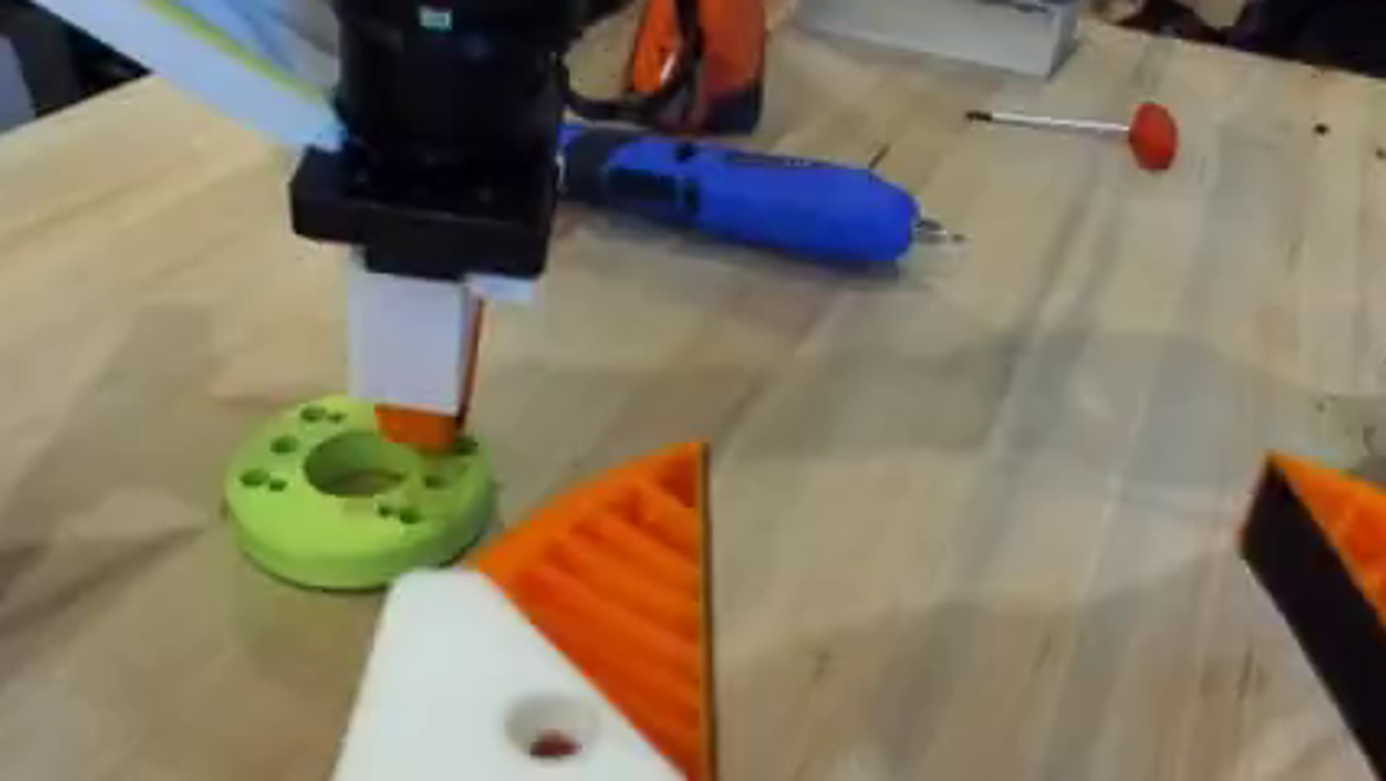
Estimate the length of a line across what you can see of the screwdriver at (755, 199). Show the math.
Real size ≈ 4.2 cm
Edges: (748, 241), (763, 154)
Apparent size = √((763 - 748)² + (241 - 154)²) = 88 px
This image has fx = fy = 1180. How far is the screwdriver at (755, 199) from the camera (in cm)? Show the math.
Distance from the camera = focal length × real size / apparent size = 1180 × 4.2 / 88 = 56.3 cm
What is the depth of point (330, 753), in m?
0.336
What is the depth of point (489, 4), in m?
0.285
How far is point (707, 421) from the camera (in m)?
0.473
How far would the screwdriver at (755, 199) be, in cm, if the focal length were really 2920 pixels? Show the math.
Distance from the camera = focal length × real size / apparent size = 2920 × 4.2 / 88 = 139.4 cm
